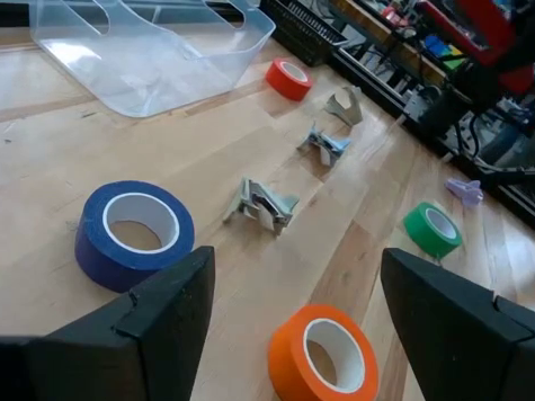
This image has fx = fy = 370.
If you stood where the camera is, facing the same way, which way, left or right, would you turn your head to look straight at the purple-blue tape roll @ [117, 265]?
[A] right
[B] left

[B]

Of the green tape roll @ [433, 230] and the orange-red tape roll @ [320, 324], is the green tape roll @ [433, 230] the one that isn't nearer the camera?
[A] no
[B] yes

[B]

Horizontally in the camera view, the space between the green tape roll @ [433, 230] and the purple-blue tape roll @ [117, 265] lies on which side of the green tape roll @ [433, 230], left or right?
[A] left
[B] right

[A]

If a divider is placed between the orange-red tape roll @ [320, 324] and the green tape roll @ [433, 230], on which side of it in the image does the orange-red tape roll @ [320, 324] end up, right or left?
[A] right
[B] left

[B]

